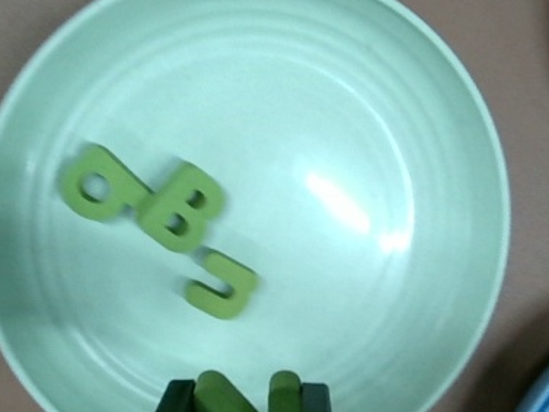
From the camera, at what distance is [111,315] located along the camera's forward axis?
22.2 centimetres

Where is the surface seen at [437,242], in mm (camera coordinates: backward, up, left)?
(-237, -15, -69)

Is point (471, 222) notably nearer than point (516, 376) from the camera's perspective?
Yes

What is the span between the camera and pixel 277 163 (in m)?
0.23

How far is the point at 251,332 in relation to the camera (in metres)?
0.23

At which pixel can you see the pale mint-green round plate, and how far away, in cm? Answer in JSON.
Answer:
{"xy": [424, 80], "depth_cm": 22.0}

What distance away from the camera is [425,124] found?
228 millimetres

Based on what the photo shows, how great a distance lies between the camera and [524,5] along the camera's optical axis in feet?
0.79

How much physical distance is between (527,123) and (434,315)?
0.10 meters

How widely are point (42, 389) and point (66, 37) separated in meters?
0.12

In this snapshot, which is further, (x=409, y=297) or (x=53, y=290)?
(x=409, y=297)

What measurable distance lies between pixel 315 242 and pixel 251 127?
0.05 metres

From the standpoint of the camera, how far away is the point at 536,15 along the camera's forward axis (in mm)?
243

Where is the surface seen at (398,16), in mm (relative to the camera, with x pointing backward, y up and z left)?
(-207, 69, -45)

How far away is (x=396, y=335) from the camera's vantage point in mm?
241

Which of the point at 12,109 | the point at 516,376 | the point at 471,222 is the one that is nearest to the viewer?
the point at 12,109

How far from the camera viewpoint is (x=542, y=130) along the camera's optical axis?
251 millimetres

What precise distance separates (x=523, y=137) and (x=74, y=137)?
189 millimetres
